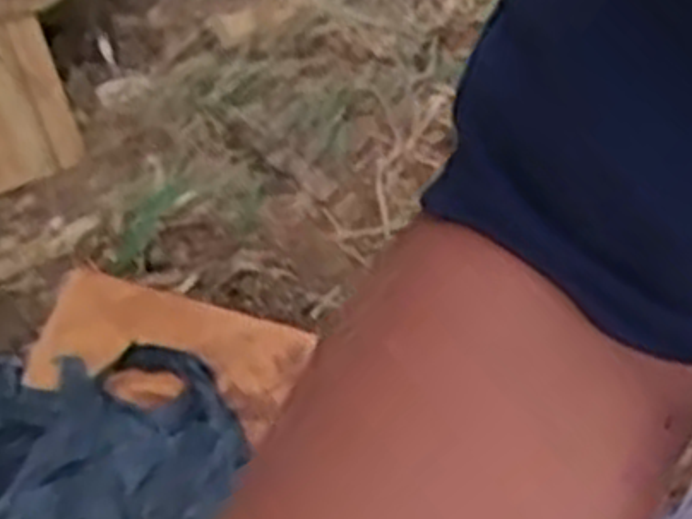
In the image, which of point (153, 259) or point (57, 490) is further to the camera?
point (153, 259)

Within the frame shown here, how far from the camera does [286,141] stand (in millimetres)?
956

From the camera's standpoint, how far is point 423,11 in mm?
1019

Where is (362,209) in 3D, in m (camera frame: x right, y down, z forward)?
(0.011, -0.035, 0.904)

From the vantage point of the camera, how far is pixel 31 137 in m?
1.085

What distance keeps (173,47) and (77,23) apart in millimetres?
91

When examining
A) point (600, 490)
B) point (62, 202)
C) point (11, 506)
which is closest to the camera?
point (600, 490)

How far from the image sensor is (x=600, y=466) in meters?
0.339

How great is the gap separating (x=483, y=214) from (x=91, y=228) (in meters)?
0.656

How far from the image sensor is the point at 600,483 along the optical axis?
0.339 meters

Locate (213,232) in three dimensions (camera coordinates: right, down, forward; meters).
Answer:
(-0.094, -0.019, 0.921)

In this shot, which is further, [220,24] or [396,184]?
[220,24]

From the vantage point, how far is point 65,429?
74.7 cm

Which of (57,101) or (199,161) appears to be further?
(57,101)

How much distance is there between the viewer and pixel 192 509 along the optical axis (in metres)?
0.716

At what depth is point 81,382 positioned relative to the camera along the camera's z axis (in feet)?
2.533

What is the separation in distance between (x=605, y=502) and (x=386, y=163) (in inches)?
23.22

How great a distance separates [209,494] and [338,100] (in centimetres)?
37.0

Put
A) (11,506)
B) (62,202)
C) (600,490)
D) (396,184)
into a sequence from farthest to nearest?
1. (62,202)
2. (396,184)
3. (11,506)
4. (600,490)

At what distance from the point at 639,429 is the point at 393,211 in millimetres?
559

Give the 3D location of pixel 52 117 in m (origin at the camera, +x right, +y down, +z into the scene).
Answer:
(-0.242, -0.118, 1.082)

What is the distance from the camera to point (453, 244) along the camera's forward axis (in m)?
0.352
